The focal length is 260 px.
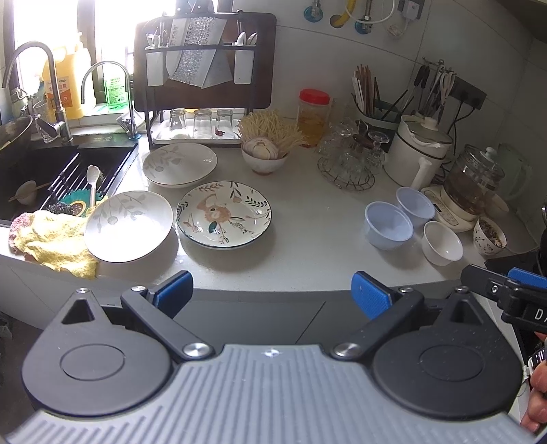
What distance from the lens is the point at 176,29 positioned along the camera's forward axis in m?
0.455

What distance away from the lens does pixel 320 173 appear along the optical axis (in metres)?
0.682

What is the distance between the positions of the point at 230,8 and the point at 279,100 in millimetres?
342

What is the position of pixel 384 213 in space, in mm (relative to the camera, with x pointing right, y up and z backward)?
(257, 3, -556)

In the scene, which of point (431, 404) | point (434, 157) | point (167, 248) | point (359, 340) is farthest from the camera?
point (434, 157)

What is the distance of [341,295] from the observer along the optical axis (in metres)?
0.440

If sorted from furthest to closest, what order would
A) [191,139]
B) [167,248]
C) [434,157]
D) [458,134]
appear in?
[458,134], [191,139], [434,157], [167,248]

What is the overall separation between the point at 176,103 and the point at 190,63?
16.3 centimetres

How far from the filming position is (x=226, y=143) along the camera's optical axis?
2.300 ft

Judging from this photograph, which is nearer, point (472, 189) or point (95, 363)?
point (95, 363)

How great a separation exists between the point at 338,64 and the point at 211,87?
398 mm

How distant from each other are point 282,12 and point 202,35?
0.864 ft

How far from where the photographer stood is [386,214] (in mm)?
556

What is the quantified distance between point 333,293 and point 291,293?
0.256 ft

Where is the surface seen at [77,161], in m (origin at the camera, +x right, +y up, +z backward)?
(-0.643, 0.175, -0.646)

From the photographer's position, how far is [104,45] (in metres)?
0.640

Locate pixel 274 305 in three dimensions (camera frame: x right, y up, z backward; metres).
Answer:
(0.001, -0.161, -0.436)

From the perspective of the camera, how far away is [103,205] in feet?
1.470

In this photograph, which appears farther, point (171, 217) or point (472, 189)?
point (472, 189)

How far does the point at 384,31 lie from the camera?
59.7 centimetres

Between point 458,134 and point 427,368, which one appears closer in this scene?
point 427,368

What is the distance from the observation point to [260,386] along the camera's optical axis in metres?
0.047

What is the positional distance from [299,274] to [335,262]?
0.080 meters
